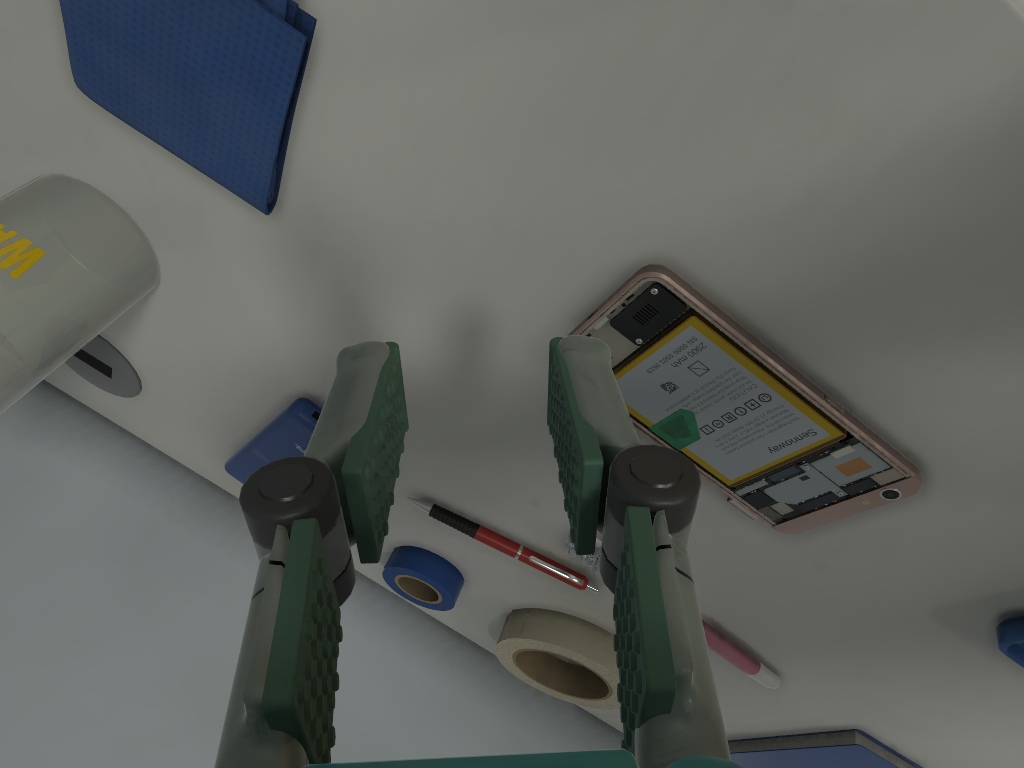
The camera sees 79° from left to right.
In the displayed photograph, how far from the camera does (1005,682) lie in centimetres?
33.6

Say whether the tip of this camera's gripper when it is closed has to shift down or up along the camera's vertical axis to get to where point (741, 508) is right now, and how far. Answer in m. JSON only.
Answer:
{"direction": "down", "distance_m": 0.053}

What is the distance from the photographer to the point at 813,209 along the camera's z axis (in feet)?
0.647

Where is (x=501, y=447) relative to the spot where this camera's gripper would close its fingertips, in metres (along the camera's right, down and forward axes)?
(0.002, 0.028, 0.211)

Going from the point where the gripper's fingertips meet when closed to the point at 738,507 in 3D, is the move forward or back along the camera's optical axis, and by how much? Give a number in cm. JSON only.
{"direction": "forward", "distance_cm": 16.8}

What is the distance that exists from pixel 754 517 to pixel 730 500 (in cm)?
1.6

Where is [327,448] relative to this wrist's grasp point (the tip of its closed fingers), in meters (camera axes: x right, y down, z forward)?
(-0.024, 0.004, -0.028)

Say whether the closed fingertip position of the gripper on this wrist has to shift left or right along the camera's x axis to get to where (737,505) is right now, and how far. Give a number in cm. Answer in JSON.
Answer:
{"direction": "right", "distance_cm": 11.8}

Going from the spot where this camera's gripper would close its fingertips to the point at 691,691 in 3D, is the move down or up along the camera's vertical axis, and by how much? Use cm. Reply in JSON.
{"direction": "down", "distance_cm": 3.0}

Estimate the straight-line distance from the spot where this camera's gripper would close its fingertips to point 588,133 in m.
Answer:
0.119

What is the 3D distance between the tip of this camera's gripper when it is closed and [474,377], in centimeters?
17.7

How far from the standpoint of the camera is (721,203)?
0.206 m

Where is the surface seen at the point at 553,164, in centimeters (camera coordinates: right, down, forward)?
(1.5, -7.7, 21.7)

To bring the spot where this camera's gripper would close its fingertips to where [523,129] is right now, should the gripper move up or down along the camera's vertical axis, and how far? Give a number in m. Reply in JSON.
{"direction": "up", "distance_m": 0.095}

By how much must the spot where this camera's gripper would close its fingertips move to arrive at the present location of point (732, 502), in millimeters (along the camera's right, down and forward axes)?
(115, 50, 167)

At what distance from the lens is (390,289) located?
0.289m

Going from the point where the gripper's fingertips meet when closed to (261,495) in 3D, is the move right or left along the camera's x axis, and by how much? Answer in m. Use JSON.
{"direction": "left", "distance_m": 0.032}

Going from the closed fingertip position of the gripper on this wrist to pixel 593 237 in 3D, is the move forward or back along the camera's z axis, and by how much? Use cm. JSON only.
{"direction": "forward", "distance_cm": 9.6}
